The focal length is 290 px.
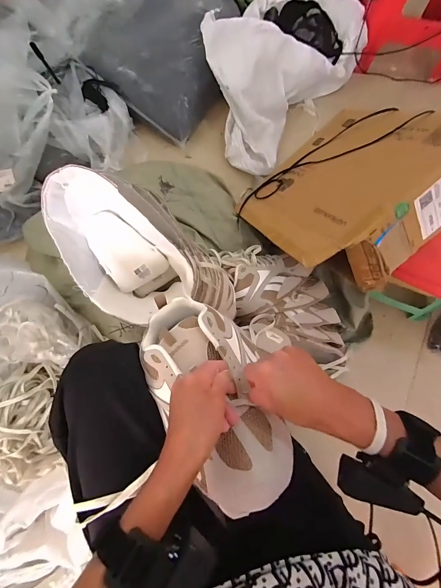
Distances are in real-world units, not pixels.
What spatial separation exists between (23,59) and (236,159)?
2.425ft

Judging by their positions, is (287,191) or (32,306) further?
(287,191)

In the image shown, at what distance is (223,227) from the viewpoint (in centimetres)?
69.8

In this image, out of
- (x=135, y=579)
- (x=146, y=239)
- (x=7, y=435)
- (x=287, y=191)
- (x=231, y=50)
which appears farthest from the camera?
(x=231, y=50)

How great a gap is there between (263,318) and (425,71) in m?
1.370

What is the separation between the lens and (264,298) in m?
0.602

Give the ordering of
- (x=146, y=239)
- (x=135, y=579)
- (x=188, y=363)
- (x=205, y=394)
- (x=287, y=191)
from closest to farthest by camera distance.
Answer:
(x=135, y=579)
(x=205, y=394)
(x=188, y=363)
(x=146, y=239)
(x=287, y=191)

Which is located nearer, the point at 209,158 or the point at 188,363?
the point at 188,363

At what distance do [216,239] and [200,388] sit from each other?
45.1cm

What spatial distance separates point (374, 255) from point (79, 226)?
1.626ft

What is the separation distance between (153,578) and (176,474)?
6.8 cm

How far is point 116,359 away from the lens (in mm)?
355

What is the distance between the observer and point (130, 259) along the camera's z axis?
0.467m

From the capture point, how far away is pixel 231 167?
956 mm

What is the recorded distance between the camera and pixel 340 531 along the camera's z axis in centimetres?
39.7

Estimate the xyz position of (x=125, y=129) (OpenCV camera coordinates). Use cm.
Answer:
(-29.8, -51.4, 87.0)

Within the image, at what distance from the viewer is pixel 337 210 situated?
553 millimetres

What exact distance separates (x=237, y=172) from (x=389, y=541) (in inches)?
39.84

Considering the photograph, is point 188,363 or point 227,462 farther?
point 188,363

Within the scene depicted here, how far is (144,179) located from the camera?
0.704 m

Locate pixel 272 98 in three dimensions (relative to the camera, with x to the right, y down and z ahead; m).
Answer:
(0.168, -0.640, 0.922)

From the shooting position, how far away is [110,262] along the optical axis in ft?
1.497

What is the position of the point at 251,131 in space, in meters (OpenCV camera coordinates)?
(0.099, -0.518, 0.904)
